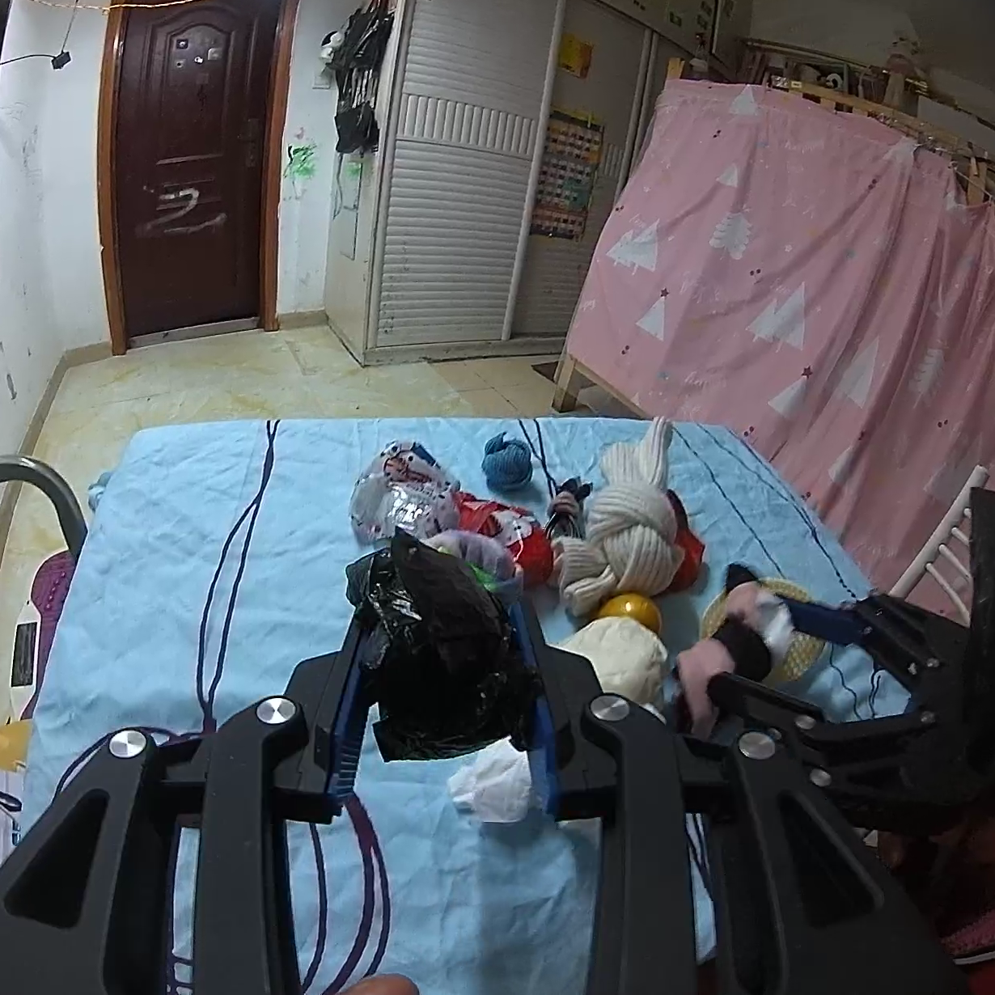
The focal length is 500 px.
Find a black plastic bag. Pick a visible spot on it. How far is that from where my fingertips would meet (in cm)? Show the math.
Where the fingertips would meet: pixel (441, 623), depth ≈ 13.1 cm
Black plastic bag: pixel (449, 679), depth ≈ 9.5 cm
Ahead = object depth - fingertip depth = 9.5 - 13.1 = -3.6 cm
Right of the fingertips ≈ 0.2 cm
Down from the fingertips ≈ 0.2 cm
Straight-line distance = √(ahead² + right² + down²) = √((-3.6)² + 0.2² + 0.2²) = 3.6 cm
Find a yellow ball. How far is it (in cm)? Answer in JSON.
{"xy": [633, 606], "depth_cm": 23.0}
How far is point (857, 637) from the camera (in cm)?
17.8
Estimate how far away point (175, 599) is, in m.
0.227
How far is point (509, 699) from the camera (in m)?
0.091
